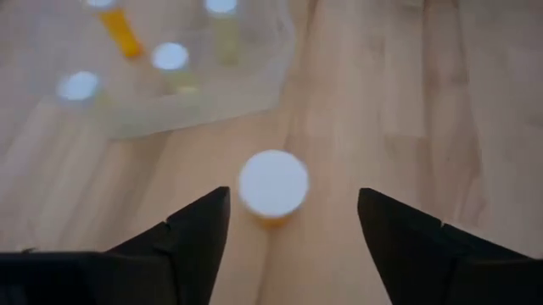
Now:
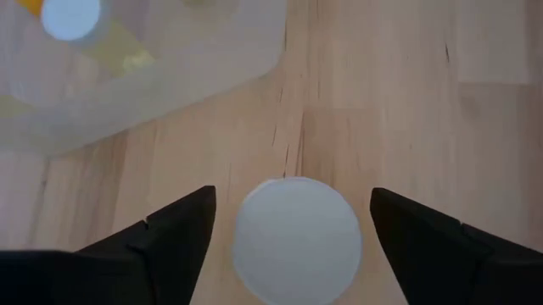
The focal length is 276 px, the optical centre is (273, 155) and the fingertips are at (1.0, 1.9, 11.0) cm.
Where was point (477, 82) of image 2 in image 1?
[394, 132]
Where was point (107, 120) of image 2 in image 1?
[159, 122]
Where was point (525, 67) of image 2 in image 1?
[422, 128]
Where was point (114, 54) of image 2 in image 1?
[182, 81]
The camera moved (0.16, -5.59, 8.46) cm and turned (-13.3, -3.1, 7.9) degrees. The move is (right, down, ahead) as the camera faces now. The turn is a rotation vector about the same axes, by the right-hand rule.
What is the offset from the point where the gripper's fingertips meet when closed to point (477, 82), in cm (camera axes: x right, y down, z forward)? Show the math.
Same point in image 1: (394, 132)
Lens distortion: small
Corrected for the turn = (394, 132) rotated by (13.3, 3.1, -7.9) degrees = (410, 44)
Parallax in x = 410 - 477 = -67 px
Pixels from centre = 410 - 273 = 137 px
Depth = (focal length × move right - pixels from centre × move ahead) / parallax = (276 × 0.16 - 137 × 8.46) / (-67) = (44.16 - 1159.02) / (-67) = -1114.86 / (-67) = 16.6 cm
Right of the camera ≈ 12.4 cm
Down from the camera ≈ -4.5 cm
From the fingertips = (right, down, depth) - fingertips = (12.4, -4.5, 16.6) - (1.0, 1.9, 11.0) = (11.4, -6.4, 5.6) cm
If I closed now, would that point be between the fingertips? no
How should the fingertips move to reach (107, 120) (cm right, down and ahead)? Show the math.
Same point in image 1: (159, 122)
Lens distortion: small
Corrected for the turn = (159, 122) rotated by (13.3, 3.1, -7.9) degrees = (163, 72)
Parallax in x = 163 - 107 = 56 px
Pixels from centre = 163 - 273 = -110 px
Depth = (focal length × move right - pixels from centre × move ahead) / parallax = (276 × 0.16 - (-110) × 8.46) / 56 = (44.16 - (-930.6)) / 56 = 974.76 / 56 = 17.4 cm
Right of the camera = (x - centre x) × depth / focal length = (107 - 273) × 17.4 / 276 = -10.5 cm
Down from the camera = (y - centre y) × depth / focal length = (120 - 155) × 17.4 / 276 = -2.2 cm
From the fingertips = (right, down, depth) - fingertips = (-10.5, -2.2, 17.4) - (1.0, 1.9, 11.0) = (-11.5, -4.1, 6.4) cm
If I closed now, would that point be between the fingertips? no
